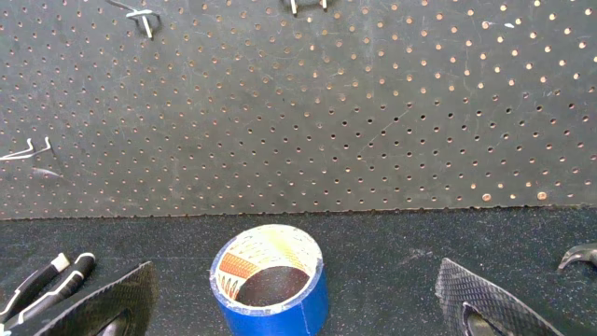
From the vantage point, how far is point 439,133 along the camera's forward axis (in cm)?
29.8

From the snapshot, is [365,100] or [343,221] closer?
[365,100]

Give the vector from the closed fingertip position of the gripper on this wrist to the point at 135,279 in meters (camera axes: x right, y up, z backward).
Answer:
(-0.046, 0.000, 0.013)

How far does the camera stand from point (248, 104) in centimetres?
32.2

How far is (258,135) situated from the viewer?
335 mm

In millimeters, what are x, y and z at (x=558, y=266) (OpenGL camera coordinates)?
(219, -80, -254)

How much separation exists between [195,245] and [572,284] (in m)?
0.349

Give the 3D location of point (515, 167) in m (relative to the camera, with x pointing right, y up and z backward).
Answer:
(0.215, 0.003, -0.299)

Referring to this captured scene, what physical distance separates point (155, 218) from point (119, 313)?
0.354 m

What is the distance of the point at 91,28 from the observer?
0.324m

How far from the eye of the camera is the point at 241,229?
35.7 centimetres

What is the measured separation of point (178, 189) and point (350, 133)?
22.2 centimetres

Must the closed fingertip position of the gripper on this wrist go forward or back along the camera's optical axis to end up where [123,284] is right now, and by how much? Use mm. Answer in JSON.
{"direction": "back", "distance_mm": 18}

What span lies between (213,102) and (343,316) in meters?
0.245

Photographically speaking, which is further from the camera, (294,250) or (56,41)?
(56,41)

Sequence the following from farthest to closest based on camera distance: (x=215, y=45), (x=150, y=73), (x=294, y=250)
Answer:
(x=150, y=73)
(x=215, y=45)
(x=294, y=250)

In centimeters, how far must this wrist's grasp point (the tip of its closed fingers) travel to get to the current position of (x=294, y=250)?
18.8

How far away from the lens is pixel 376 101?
0.973ft

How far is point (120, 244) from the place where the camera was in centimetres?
36.7

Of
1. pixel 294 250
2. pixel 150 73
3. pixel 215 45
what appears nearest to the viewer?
pixel 294 250

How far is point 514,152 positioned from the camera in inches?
11.55

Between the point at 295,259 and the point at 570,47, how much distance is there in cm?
29.9

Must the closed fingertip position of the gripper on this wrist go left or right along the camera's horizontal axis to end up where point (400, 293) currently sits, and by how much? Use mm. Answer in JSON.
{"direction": "right", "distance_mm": 86}

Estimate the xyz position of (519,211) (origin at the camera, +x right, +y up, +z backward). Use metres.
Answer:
(0.230, -0.042, -0.314)

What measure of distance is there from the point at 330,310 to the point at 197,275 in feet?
0.459

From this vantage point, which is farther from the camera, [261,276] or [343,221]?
[343,221]

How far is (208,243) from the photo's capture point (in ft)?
1.133
